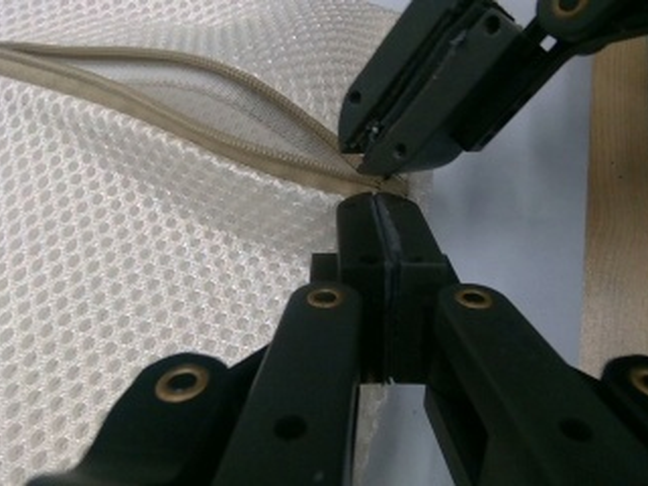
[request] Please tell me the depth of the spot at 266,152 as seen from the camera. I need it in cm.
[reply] 11.1
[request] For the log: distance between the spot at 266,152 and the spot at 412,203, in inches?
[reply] 1.7
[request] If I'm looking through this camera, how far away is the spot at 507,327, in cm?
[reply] 5.1
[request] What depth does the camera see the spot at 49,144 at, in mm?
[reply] 115
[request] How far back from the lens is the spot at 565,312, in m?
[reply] 0.108
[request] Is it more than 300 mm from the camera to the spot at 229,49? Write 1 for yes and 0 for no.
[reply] 0
